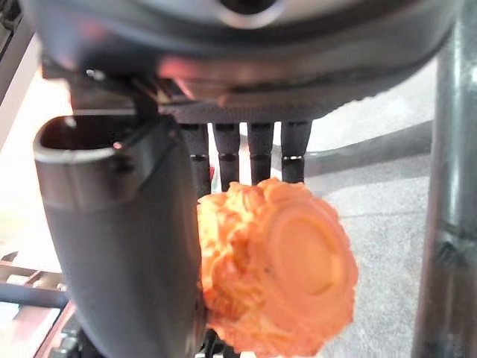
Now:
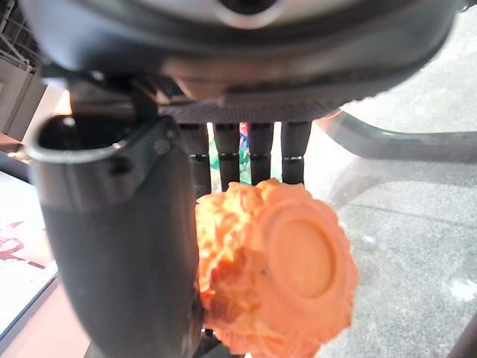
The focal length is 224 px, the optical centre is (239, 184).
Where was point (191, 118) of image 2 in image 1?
on the gripper
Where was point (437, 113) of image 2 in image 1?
[348, 128]
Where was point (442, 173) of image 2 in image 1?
[367, 174]
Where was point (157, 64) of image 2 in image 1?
on the gripper
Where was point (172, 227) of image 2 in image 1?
on the gripper
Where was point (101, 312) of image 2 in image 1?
moved
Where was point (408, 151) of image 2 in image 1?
[336, 163]
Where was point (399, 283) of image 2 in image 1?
[369, 281]
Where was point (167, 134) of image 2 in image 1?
on the gripper
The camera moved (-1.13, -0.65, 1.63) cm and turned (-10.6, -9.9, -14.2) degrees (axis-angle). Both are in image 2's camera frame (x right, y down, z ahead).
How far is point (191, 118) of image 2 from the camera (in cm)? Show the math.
Same point in image 1: it moves with the camera, so can't triangulate
Depth by eye ≈ 7.0 cm
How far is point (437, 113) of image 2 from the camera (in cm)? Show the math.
Same point in image 1: (348, 128)
Lens distortion: small
Corrected for the turn = (348, 128) rotated by (10.6, 9.9, 14.2) degrees = (428, 112)
Disparity in x = 428 − 437 = -9 px, too small to triangulate
Depth by eye ≈ 54.2 cm
